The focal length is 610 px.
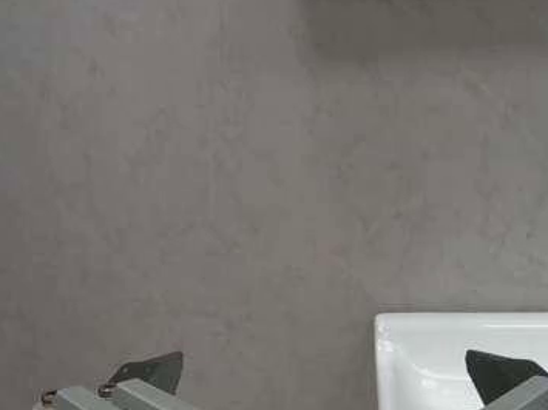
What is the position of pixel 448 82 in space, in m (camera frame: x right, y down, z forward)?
(0.150, -0.106, 0.522)

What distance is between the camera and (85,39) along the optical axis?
1.824 ft

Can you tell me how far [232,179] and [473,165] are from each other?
220 millimetres

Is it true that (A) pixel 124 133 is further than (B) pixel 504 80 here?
Yes

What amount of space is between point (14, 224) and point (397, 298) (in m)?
0.388

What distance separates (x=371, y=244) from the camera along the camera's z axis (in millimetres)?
572

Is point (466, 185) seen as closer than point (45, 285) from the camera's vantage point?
Yes

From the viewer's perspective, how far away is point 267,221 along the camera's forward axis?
580mm

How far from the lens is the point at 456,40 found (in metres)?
0.511

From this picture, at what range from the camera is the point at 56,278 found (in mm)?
628

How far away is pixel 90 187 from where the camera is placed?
1.953 ft

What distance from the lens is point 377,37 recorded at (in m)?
0.520

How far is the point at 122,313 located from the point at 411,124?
0.346m

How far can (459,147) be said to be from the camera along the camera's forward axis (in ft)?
1.757

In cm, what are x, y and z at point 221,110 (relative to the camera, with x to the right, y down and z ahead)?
(-4.7, -8.6, 55.7)

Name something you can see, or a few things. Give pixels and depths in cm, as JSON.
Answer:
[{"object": "grey wall", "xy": [107, 154], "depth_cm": 58.4}]

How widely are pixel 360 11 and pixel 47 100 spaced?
0.299m
